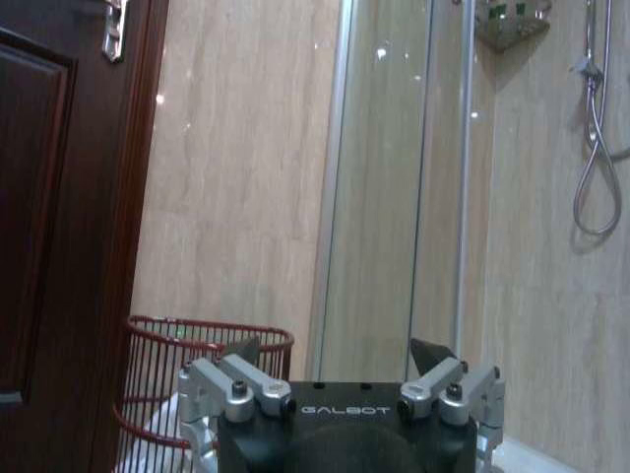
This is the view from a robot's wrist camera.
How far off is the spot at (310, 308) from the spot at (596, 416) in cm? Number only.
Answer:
91.4
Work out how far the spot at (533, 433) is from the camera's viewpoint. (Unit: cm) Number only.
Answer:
111.8
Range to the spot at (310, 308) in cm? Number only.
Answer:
95.4
